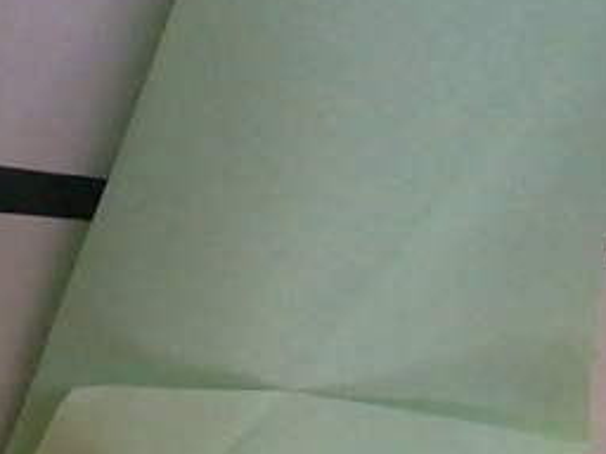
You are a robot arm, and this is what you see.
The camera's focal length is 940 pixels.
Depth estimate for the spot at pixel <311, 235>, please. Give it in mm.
110 millimeters
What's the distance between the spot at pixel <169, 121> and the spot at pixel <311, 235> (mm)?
26 millimeters
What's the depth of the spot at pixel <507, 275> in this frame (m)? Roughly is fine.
0.15 meters
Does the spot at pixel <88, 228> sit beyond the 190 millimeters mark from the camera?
No
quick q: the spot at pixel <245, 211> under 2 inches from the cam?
No
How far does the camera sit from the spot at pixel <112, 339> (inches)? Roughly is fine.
4 inches
